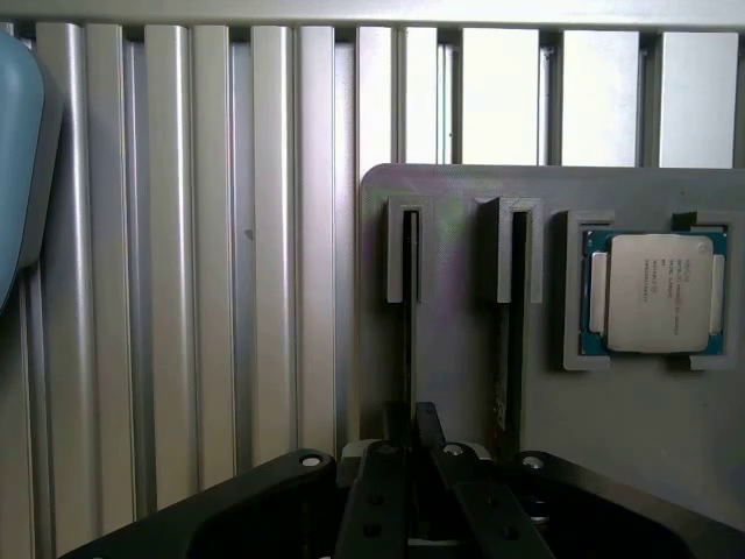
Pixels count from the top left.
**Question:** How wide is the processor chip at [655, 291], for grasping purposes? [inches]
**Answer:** 1.5

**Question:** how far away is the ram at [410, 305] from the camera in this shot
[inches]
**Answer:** 6.2

